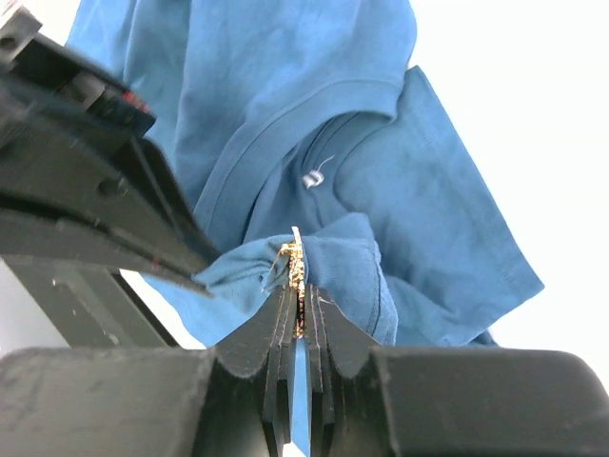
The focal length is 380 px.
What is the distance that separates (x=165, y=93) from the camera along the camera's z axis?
0.302 metres

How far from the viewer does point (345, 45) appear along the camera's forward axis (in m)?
0.246

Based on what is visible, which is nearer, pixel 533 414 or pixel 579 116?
pixel 533 414

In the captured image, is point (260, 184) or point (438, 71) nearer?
point (438, 71)

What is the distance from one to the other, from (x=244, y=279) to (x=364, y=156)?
6.06 inches

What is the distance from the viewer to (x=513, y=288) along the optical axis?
0.257 meters

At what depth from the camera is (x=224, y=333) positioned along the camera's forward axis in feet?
1.198

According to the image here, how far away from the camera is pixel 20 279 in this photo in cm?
47.9

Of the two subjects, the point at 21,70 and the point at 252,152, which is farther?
the point at 252,152

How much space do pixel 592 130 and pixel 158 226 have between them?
0.837ft

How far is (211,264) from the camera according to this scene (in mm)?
167

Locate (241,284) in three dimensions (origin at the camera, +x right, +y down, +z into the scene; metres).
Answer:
(-0.027, 0.025, 0.165)

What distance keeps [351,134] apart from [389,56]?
0.189 ft

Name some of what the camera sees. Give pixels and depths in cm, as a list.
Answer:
- brooch [298, 265]: 14.1 cm
- small pale logo [315, 178]: 28.4 cm

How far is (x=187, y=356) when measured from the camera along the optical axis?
0.107 ft

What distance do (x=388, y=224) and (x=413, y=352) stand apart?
0.823ft

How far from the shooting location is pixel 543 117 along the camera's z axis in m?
0.236

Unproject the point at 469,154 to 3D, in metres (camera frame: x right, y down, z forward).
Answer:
(0.114, -0.049, 0.254)
